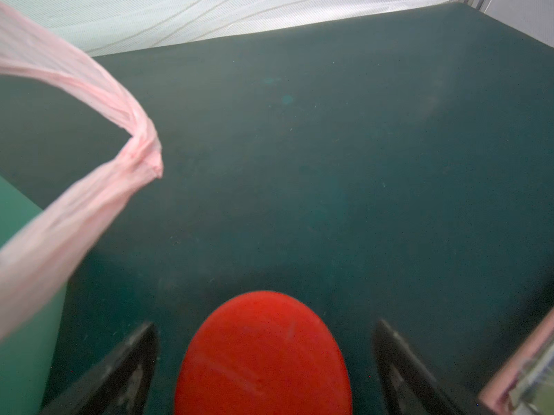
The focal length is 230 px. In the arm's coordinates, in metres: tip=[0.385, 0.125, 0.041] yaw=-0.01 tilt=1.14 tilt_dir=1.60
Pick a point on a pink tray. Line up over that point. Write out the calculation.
Pink tray: pixel (533, 341)
Spot straight below the gripper: (269, 348)
Error right in the picture ≈ 0.116 m
Error up in the picture ≈ -0.001 m
Picture right, in the arm's axes = (cos(yaw), sin(yaw)) = (cos(-0.01), sin(-0.01)) = (1.000, -0.010)
Picture up, in the arm's axes = (-sin(yaw), cos(yaw)) = (0.010, 1.000)
Move = error right × picture right + error up × picture up = 0.116 × (1.000, -0.010) + (-0.001) × (0.010, 1.000) = (0.116, -0.002) m
Target = tip + move = (0.385, 0.125) + (0.116, -0.002) = (0.501, 0.123) m
Length of the move = √(0.116² + (-0.002)²) = 0.116 m
Lined up before the move (within 0.02 m)? 0.116 ≥ 0.02, so no
